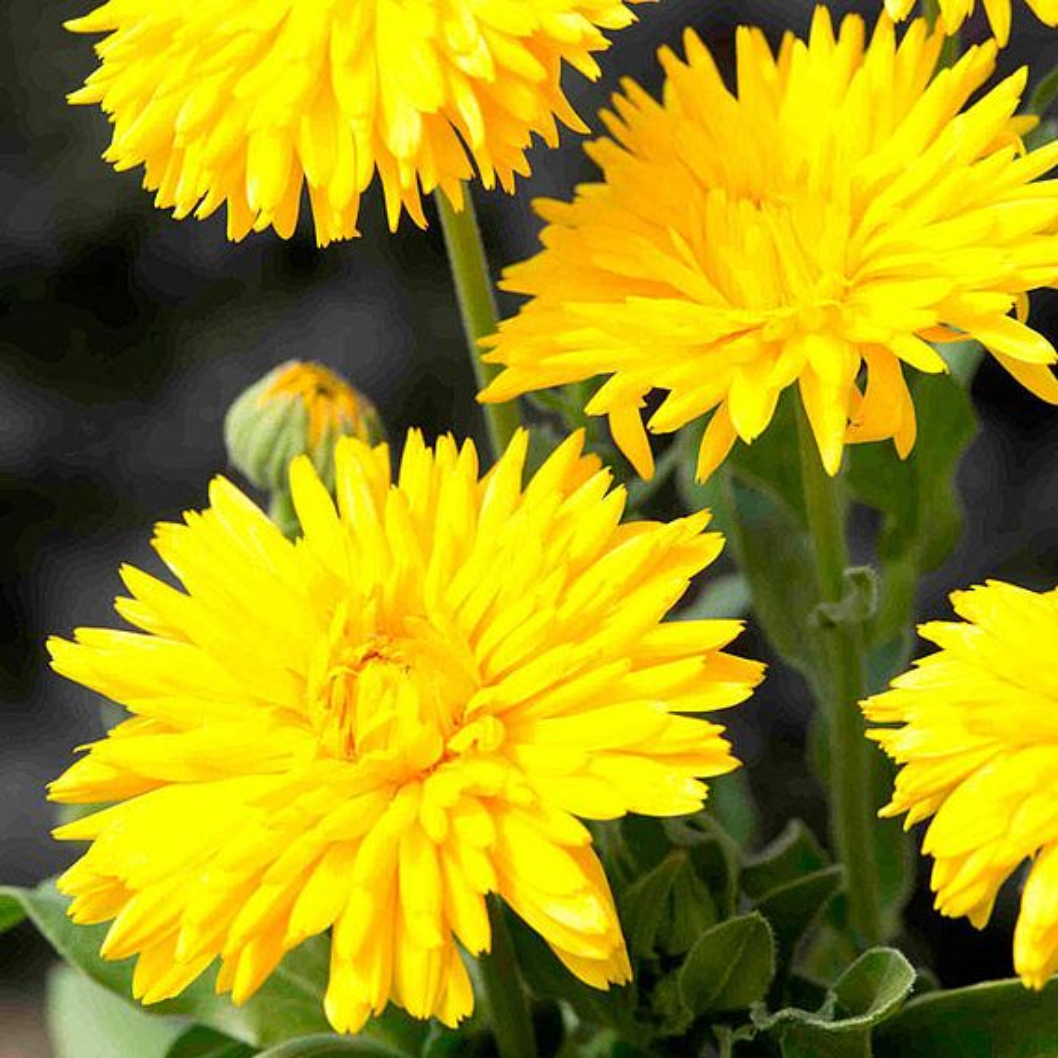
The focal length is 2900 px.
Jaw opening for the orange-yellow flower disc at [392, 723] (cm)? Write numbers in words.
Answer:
seven centimetres
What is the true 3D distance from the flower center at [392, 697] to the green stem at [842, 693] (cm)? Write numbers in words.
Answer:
seven centimetres
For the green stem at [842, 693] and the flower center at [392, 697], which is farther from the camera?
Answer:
the green stem
